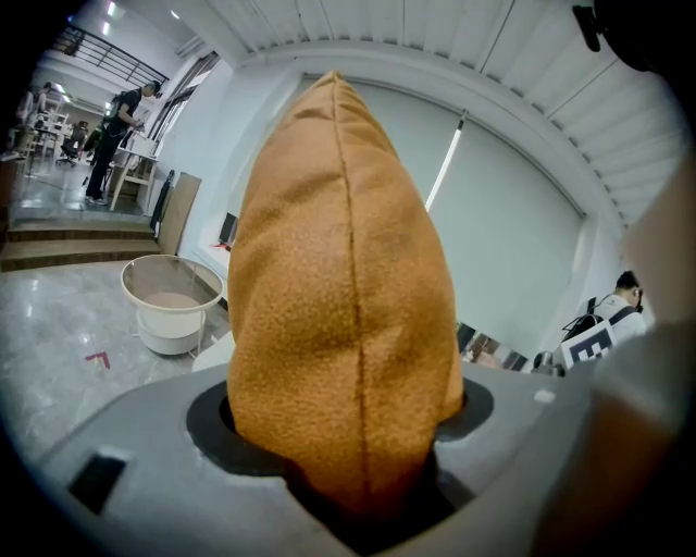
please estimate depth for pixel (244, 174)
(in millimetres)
1342
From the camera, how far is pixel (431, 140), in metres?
1.049
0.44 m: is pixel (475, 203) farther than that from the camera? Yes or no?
yes
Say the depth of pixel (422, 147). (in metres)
1.069
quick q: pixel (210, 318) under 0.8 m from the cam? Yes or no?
no
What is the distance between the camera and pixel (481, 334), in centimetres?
122.4
